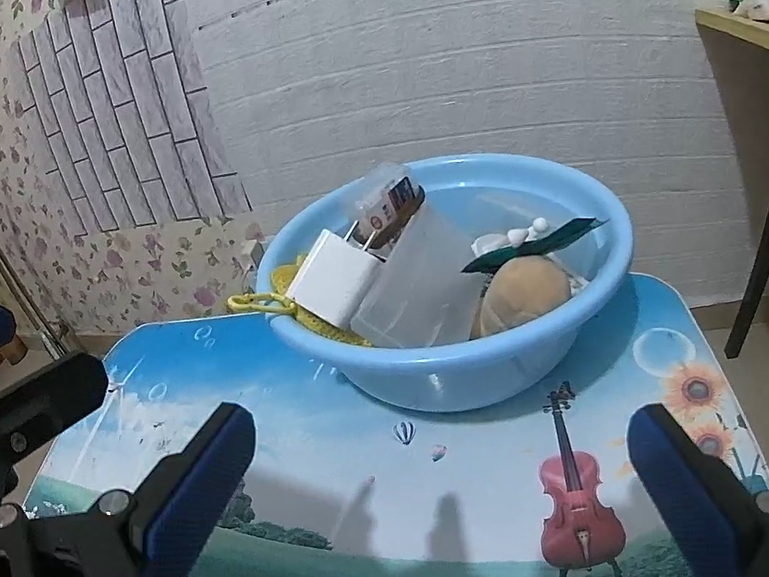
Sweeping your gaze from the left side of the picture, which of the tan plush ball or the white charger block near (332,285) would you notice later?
The tan plush ball
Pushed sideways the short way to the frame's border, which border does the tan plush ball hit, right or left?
Right
